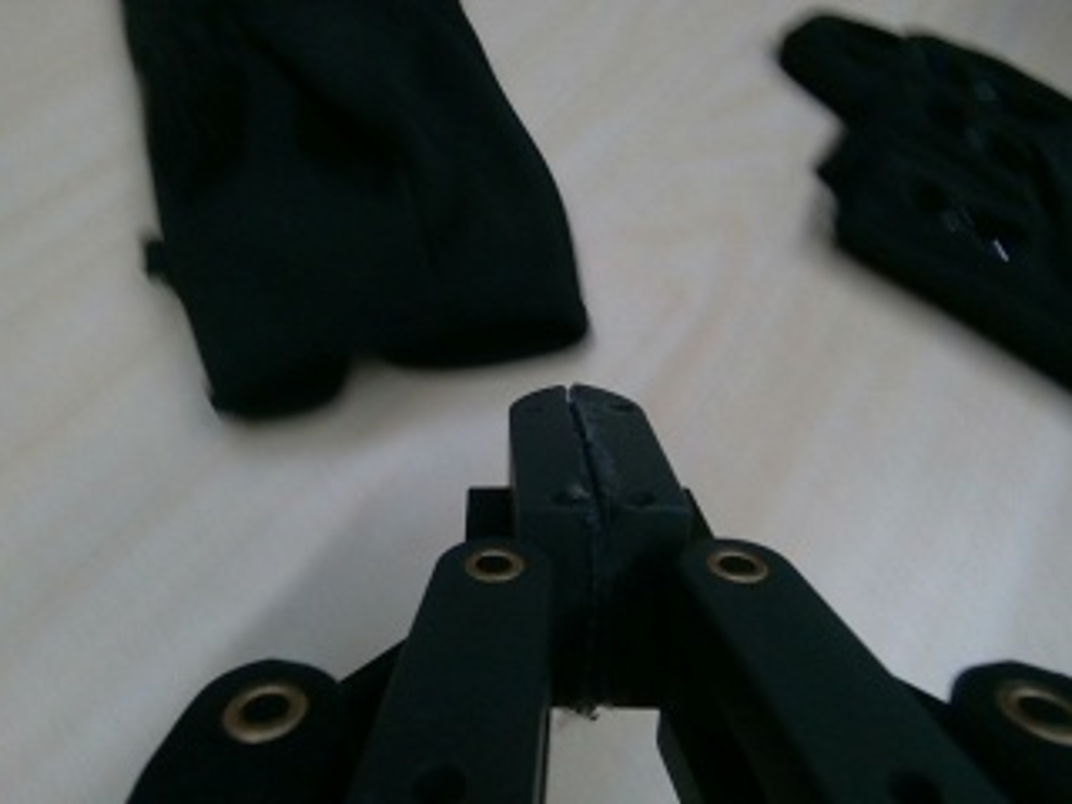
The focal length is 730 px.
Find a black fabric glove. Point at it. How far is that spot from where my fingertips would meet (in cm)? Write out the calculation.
Where the fingertips would meet: pixel (568, 450), depth ≈ 11.4 cm
Black fabric glove: pixel (366, 232), depth ≈ 15.8 cm
Forward = object depth − fingertip depth = 15.8 − 11.4 = 4.4 cm
Right of the fingertips ≈ -4.0 cm
Down from the fingertips ≈ -4.4 cm
Distance = √(forward² + right² + down²) = √(4.4² + (-4.0)² + (-4.4)²) = 7.4 cm
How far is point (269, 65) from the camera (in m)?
0.18
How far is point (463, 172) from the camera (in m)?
0.17
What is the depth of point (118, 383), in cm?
15.9
